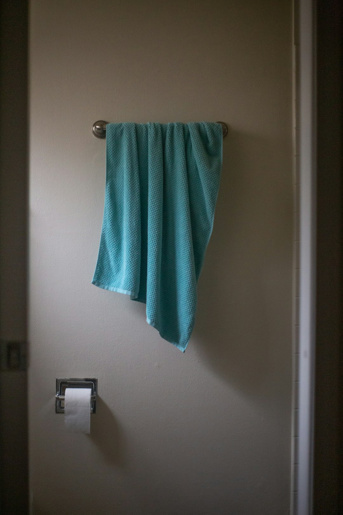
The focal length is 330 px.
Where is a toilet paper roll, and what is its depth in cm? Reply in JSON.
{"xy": [77, 410], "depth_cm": 126.7}
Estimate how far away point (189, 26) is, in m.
1.314
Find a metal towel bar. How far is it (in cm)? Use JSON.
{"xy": [102, 128], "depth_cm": 128.4}
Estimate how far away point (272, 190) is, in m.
1.346
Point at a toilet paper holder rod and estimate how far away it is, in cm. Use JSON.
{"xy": [75, 384], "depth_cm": 132.9}
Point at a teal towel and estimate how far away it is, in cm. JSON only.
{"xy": [160, 218], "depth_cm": 121.4}
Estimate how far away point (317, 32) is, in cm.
82.8
